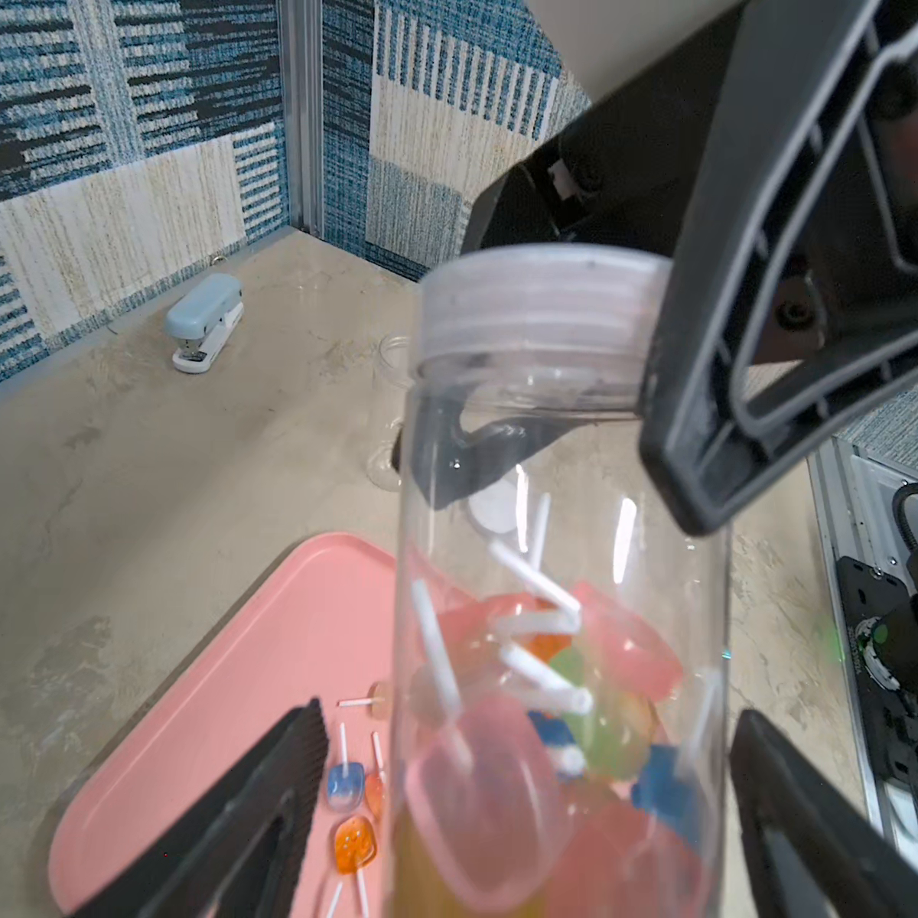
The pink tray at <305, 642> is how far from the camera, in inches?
About 13.1 inches.
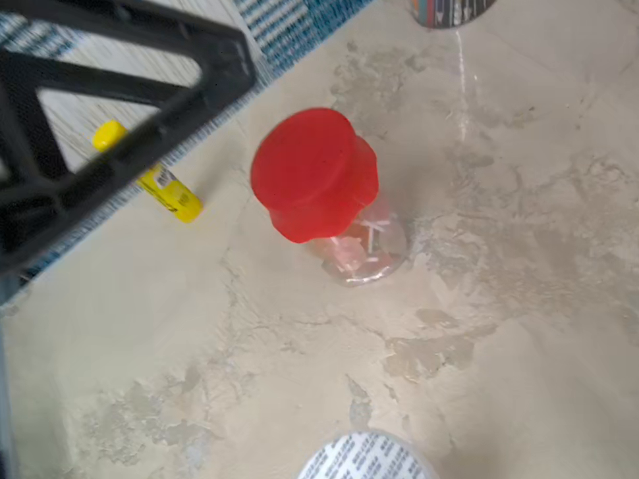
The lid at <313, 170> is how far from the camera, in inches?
About 9.4 inches.
